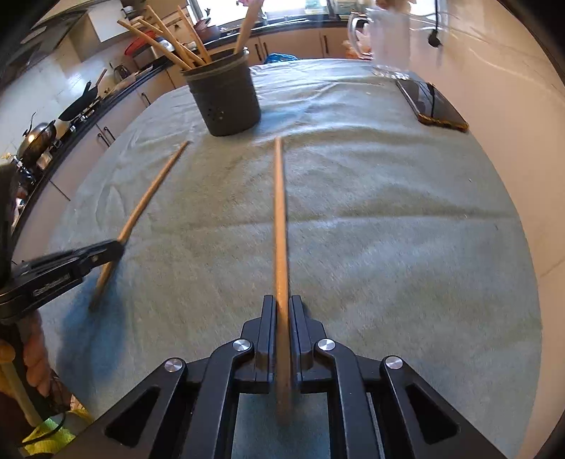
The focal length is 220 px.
- Which of these two is further from the camera: the surface at (403, 399), the surface at (316, 325)?
a. the surface at (316, 325)
b. the surface at (403, 399)
- a. the surface at (316, 325)
- 6 centimetres — is the surface at (182, 272) closer than that to the camera?
a. Yes
b. No
- b. No
- How much farther than the surface at (294, 188) is the surface at (348, 127) from the camera?
a. 8.5 centimetres
b. 1.8 centimetres
c. 18.5 centimetres
d. 3.9 centimetres
- d. 3.9 centimetres
- Tell me the distance between the surface at (107, 249) and the surface at (348, 127).
a. 14.4 centimetres
b. 27.6 centimetres
c. 7.5 centimetres
d. 3.9 centimetres
- b. 27.6 centimetres
- From the camera, how far is the surface at (126, 336)?
a. 44.2 centimetres
b. 19.5 centimetres
c. 12.9 centimetres
d. 29.3 centimetres
- c. 12.9 centimetres
- How far from the camera would you say the surface at (107, 249) is?
a. 31.3 centimetres
b. 15.4 centimetres
- b. 15.4 centimetres
- What's the length of the vector from the surface at (182, 272) to the surface at (403, 399)?
a. 8.9 centimetres
b. 28.4 centimetres
c. 5.0 centimetres
d. 15.9 centimetres
- d. 15.9 centimetres
